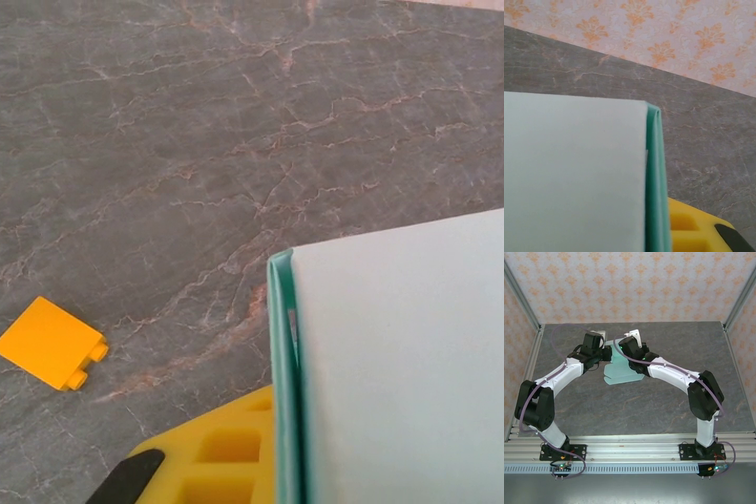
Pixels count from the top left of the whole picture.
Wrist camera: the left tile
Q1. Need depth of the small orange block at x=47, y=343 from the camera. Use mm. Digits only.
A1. 203

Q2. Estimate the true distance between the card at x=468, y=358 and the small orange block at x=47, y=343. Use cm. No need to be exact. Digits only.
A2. 22

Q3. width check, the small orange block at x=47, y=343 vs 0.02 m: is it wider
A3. Yes

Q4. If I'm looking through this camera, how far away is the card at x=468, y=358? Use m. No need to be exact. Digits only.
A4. 0.05

